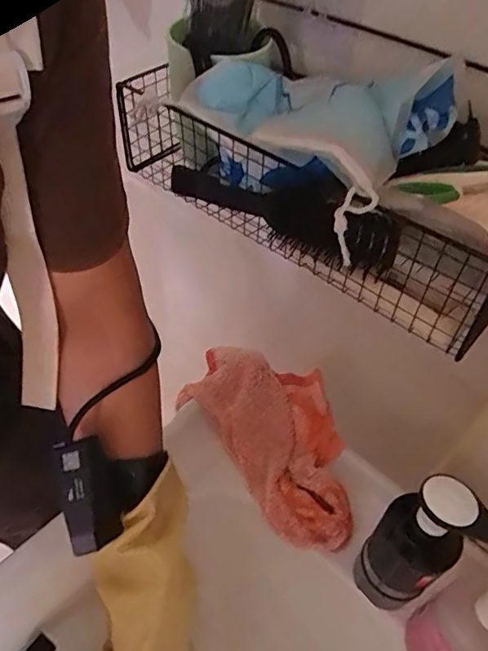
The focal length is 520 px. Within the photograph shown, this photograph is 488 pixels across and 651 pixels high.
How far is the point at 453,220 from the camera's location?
10.20 inches

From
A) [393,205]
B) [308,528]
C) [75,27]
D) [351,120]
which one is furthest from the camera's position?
[308,528]

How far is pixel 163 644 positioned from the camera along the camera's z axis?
0.352 meters

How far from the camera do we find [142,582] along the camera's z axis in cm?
35.9

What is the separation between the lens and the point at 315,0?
0.376 metres

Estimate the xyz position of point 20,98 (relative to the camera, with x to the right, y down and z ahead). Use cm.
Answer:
(-9.7, -9.9, 22.6)

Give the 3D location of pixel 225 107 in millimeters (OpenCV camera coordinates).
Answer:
(-13, -153, 364)

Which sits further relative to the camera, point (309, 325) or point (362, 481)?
point (309, 325)

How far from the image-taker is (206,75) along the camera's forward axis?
1.186ft

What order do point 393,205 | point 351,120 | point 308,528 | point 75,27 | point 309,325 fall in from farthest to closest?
point 309,325 > point 308,528 > point 351,120 > point 393,205 > point 75,27

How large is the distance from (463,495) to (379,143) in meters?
0.215

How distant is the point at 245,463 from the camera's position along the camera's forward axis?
19.25 inches

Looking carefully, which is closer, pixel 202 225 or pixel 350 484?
pixel 350 484

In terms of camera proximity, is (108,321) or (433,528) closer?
(433,528)

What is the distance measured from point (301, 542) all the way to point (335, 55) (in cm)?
40.3

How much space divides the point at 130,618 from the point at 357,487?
22.8cm

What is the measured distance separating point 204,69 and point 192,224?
0.951ft

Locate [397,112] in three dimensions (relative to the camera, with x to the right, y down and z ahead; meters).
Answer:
(0.092, -0.128, 0.311)

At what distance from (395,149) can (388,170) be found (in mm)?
16

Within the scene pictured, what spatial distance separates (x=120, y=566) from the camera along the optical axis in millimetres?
373

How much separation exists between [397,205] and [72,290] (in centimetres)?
20.8

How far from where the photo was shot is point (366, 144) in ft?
1.055

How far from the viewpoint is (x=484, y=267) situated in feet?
0.894
